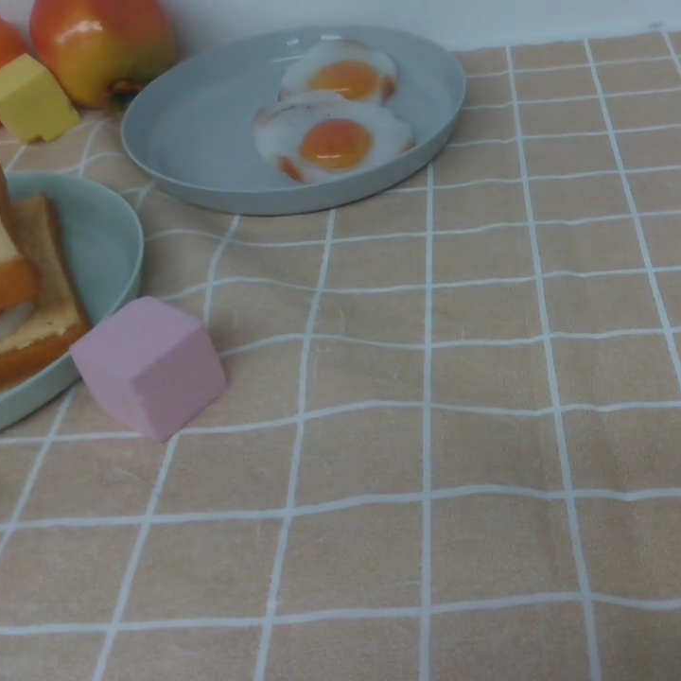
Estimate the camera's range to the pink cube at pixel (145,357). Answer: Around 32.3 centimetres.
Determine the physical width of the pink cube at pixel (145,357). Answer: Around 5.5 centimetres.
